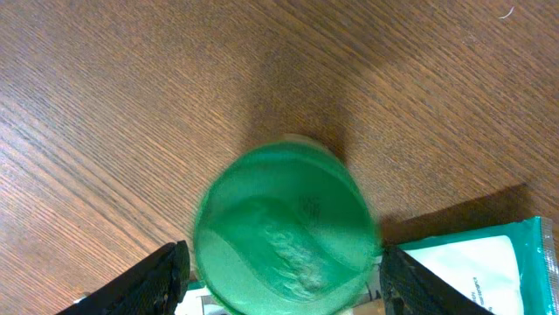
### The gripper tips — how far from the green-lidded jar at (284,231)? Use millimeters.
10 mm

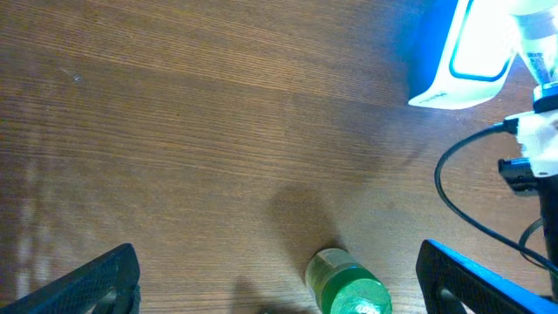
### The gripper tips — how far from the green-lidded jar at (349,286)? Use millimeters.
209 mm

